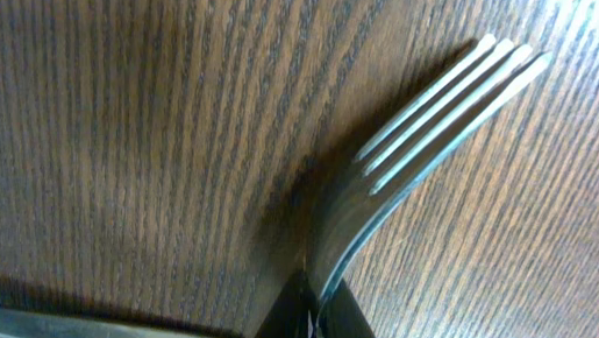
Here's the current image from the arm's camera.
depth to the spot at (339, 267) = 0.090 meters.
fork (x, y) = (434, 120)
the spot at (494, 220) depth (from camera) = 0.086 meters.
